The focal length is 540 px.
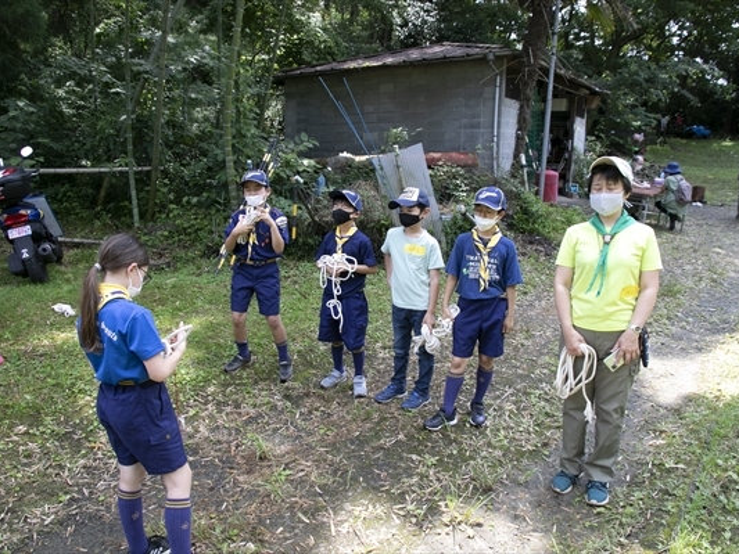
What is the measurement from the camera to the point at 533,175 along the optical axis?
42.9 ft

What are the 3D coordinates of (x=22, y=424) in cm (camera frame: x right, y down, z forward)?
(-229, 98, 356)

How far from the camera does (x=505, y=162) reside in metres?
11.9

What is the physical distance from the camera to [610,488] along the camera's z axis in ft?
10.2

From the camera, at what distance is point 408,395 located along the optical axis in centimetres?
414

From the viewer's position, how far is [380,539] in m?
2.68

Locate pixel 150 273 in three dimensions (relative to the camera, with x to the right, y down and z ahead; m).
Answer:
(-2.86, -0.05, 7.02)

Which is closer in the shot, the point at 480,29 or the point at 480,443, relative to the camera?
the point at 480,443

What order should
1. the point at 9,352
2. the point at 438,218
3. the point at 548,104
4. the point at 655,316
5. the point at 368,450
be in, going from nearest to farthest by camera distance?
the point at 368,450 < the point at 9,352 < the point at 655,316 < the point at 438,218 < the point at 548,104

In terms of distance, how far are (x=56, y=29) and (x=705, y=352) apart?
12967 mm

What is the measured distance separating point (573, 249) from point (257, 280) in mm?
2274

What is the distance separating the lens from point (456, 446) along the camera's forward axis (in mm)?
3482

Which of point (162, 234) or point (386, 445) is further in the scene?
point (162, 234)

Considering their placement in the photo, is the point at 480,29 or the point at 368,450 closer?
the point at 368,450

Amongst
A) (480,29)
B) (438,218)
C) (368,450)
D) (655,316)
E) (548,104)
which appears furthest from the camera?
(480,29)

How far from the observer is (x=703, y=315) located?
622 centimetres

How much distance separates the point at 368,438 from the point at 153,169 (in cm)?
617

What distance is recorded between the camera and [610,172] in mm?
2737

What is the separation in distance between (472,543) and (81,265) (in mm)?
6406

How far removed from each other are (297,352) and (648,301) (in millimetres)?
3041

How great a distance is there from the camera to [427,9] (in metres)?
19.2

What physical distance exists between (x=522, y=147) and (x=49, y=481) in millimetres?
10787

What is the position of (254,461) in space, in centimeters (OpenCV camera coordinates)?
(-70, 113, 328)
